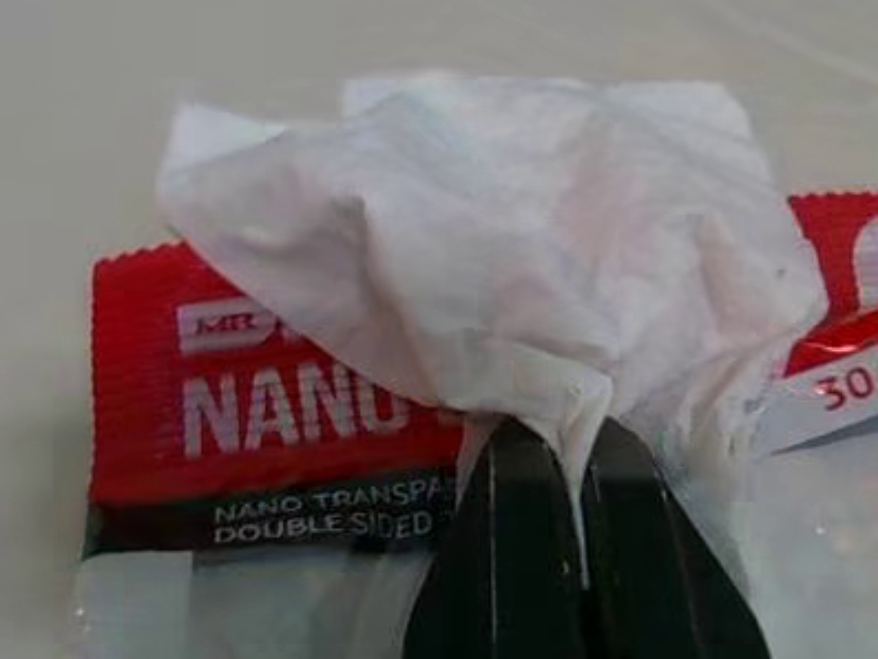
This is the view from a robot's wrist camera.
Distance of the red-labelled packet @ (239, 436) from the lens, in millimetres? It's about 103 mm away.
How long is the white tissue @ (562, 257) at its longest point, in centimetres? Probably 8 cm.
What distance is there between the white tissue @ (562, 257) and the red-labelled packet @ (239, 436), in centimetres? Approximately 4 cm.
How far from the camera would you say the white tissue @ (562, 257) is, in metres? It's roughly 0.11 m from the lens.
